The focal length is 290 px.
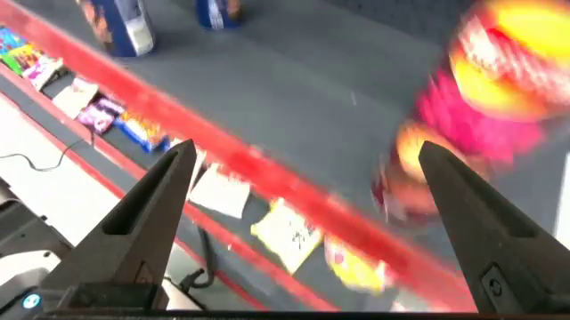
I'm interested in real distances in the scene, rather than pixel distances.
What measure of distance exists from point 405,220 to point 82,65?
0.434 m

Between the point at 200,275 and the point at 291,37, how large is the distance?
913mm

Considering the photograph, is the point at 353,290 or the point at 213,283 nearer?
the point at 353,290

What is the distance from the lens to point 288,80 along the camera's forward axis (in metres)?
0.350

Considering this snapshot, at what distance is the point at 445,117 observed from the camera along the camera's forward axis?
16.8cm

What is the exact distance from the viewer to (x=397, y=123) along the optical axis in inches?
12.54

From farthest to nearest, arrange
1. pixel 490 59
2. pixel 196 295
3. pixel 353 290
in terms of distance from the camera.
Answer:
1. pixel 196 295
2. pixel 353 290
3. pixel 490 59

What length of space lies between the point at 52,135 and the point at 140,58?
122.3cm

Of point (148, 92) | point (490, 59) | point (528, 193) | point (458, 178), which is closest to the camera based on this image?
point (458, 178)

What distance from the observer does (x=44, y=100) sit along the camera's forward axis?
0.894m

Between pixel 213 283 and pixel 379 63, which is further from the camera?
pixel 213 283

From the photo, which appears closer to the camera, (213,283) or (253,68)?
(253,68)

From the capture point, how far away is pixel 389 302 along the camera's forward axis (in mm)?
596

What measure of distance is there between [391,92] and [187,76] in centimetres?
24.3

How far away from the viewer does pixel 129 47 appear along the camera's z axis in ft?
1.122

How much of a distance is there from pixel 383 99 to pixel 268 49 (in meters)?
0.161

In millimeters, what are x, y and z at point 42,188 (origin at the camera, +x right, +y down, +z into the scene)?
(-1021, 121, 1246)

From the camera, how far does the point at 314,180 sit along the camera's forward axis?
27.3 cm

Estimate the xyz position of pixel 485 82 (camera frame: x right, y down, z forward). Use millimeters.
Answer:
(99, -38, 141)

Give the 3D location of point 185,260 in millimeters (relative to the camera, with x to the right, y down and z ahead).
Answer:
(-354, 369, 1073)

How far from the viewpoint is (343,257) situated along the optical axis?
1.828ft

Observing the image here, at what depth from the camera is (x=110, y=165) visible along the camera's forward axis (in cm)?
120.8

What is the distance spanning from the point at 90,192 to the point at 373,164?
1306 millimetres
